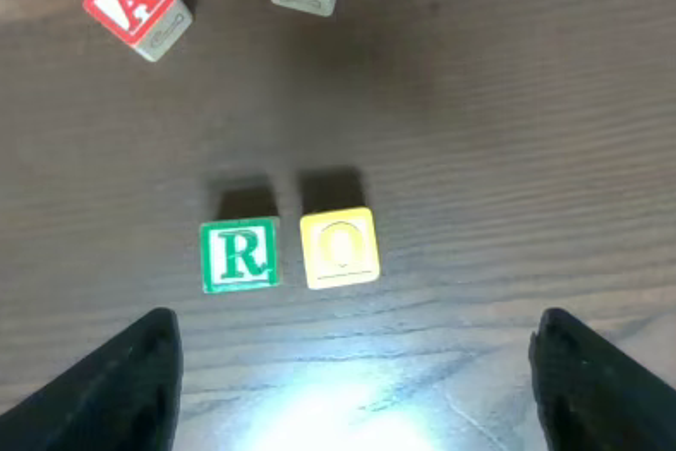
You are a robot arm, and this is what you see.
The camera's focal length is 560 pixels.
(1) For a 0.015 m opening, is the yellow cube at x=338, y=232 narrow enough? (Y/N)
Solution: N
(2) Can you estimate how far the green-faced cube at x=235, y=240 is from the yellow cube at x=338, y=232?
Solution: My estimate is 0.042 m.
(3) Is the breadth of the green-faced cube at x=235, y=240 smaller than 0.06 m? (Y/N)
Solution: Y
